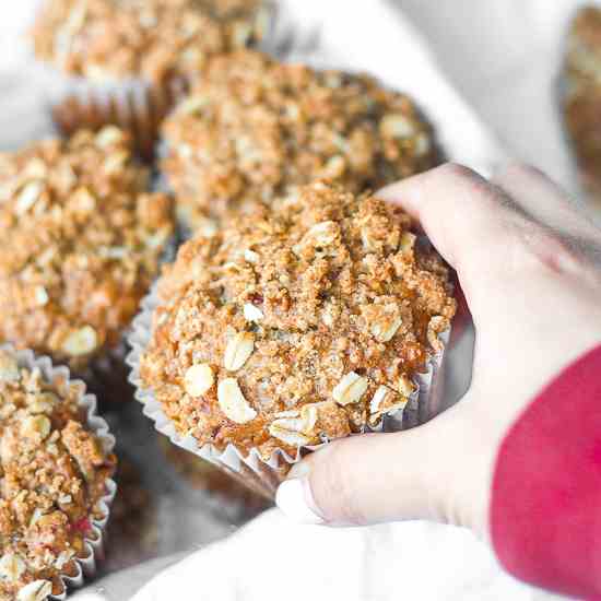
The muffin @ (x=295, y=323) is approximately 71 mm in width.
The width across the white paper muffin liner @ (x=279, y=459) works out to 67 mm.
Along the camera's viewing axis, the white paper muffin liner @ (x=279, y=459) is 263 mm out.
